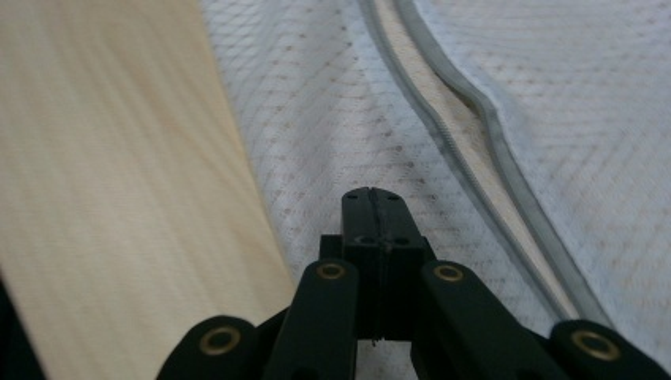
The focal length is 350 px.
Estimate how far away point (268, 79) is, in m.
0.13
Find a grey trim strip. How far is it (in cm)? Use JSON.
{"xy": [551, 244], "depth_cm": 11.0}
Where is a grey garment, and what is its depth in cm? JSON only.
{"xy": [336, 135], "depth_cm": 12.4}
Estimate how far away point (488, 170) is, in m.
0.12
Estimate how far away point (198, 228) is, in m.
0.11
